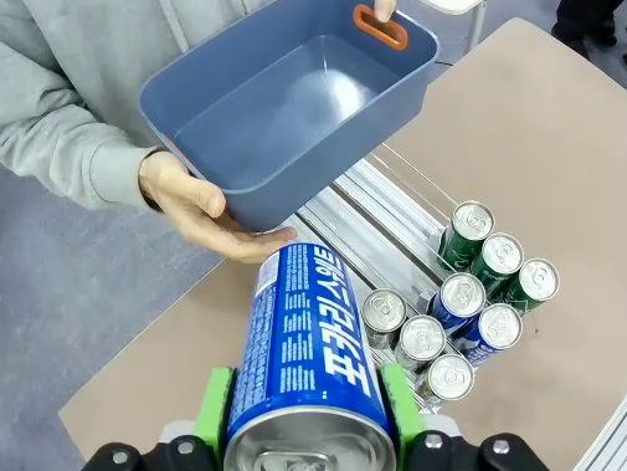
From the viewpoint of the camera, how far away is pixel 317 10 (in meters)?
0.53

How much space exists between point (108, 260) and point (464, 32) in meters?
2.00

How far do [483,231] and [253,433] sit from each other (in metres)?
0.46

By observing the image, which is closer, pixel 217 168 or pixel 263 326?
pixel 263 326

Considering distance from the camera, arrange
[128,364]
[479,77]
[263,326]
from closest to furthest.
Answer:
1. [263,326]
2. [128,364]
3. [479,77]

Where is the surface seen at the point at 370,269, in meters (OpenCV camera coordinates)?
(0.083, 0.048, 0.641)

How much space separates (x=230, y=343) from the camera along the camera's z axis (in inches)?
24.60

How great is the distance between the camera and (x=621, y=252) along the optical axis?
61.6 centimetres

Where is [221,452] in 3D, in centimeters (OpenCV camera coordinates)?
(-2.4, 5.8, 10.8)

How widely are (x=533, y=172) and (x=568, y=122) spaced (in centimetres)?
15.2

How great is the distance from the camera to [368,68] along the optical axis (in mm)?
530

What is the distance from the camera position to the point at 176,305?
65.5cm

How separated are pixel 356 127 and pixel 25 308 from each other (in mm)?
1820

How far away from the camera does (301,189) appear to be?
41.3cm

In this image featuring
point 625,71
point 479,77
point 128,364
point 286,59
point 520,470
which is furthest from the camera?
point 625,71

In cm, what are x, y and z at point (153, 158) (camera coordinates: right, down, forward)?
(-14.8, -7.2, 39.1)

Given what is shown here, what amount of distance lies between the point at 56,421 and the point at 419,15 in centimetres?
253.8

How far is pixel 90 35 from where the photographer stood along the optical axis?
423 mm

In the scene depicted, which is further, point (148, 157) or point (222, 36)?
point (222, 36)

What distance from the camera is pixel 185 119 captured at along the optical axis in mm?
508

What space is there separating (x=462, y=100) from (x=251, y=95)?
421 millimetres

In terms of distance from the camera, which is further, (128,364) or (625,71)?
(625,71)

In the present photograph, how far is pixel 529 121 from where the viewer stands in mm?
729
